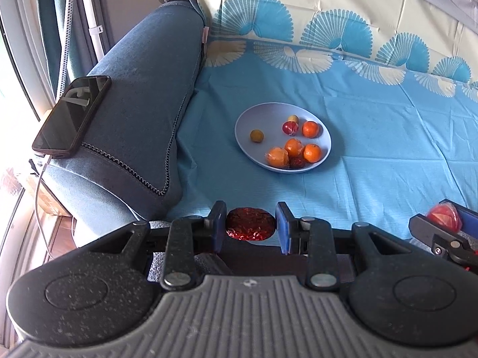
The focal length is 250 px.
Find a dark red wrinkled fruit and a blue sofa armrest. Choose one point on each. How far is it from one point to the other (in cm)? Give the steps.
Dark red wrinkled fruit: pixel (250, 224), depth ~ 13.1 cm
Blue sofa armrest: pixel (142, 98), depth ~ 36.1 cm
Offset across the image ~ 20.9 cm
Depth offset = 36.1 - 13.1 = 23.0 cm
Total distance = sqrt(offset across the image**2 + depth offset**2) = sqrt(20.9**2 + 23.0**2) = 31.1 cm
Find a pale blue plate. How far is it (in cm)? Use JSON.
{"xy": [249, 125], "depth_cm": 51.9}
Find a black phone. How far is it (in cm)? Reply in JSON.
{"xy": [72, 116], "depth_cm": 27.0}
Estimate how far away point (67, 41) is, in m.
0.54
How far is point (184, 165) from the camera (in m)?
0.43
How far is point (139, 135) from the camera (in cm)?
32.6
